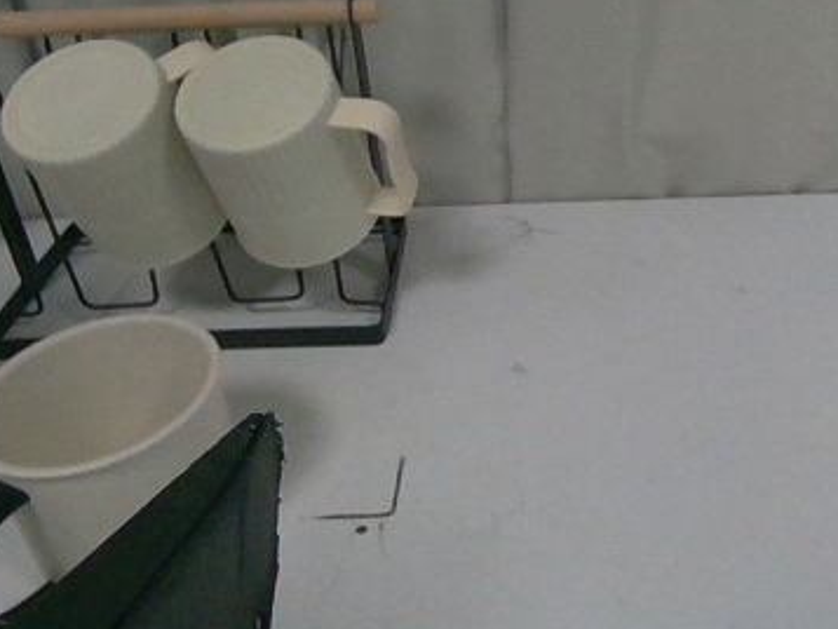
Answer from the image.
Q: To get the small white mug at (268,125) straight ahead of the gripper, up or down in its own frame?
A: down
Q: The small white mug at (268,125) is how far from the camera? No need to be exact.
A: 43 cm
